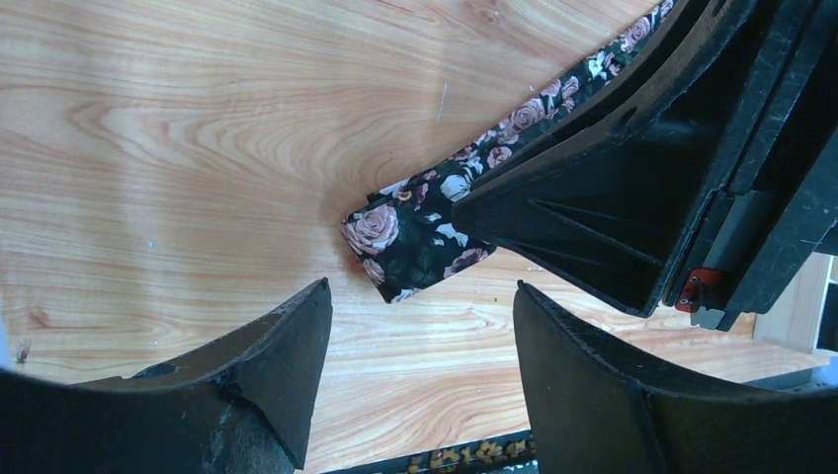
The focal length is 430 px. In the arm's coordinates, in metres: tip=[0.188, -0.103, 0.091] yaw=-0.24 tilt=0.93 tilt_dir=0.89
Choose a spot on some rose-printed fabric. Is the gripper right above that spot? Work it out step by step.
Rose-printed fabric: pixel (411, 249)
Spot straight below the gripper: (339, 262)
Error right in the image: about 0.018 m
Error up in the image: about 0.010 m
Image right, in the arm's axes = (cos(yaw), sin(yaw)) = (cos(-0.24), sin(-0.24)) = (0.971, -0.238)
Image up, in the arm's axes = (-sin(yaw), cos(yaw)) = (0.238, 0.971)
Move = error right * image right + error up * image up = 0.018 * (0.971, -0.238) + 0.010 * (0.238, 0.971) = (0.020, 0.005) m
New position = tip + move = (0.188, -0.103) + (0.020, 0.005) = (0.208, -0.098) m
Length of the move = sqrt(0.020^2 + 0.005^2) = 0.021 m
Lined up (within 0.02 m)? 0.021 >= 0.02, so no
